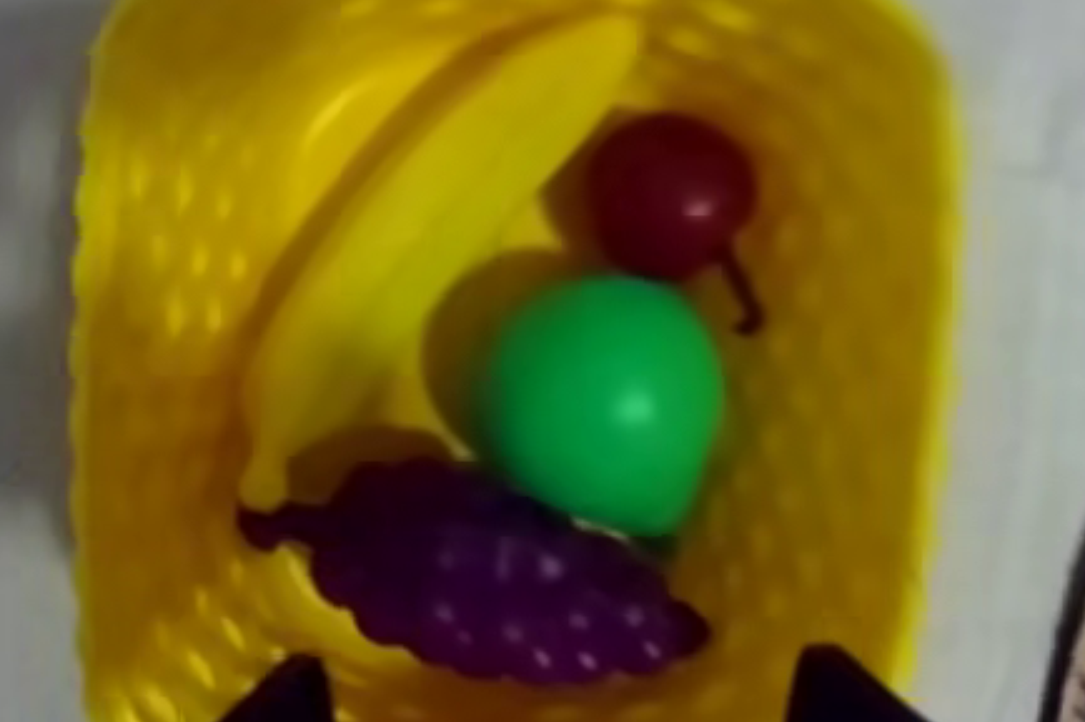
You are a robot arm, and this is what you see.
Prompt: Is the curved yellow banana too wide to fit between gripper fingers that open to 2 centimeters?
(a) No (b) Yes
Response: b

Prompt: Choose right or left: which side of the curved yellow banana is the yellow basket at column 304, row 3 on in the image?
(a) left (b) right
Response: a

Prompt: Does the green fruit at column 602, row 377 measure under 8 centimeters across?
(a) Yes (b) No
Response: a

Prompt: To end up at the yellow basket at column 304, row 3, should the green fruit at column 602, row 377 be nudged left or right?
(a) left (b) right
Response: a

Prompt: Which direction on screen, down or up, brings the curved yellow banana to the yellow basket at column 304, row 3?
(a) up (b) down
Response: a

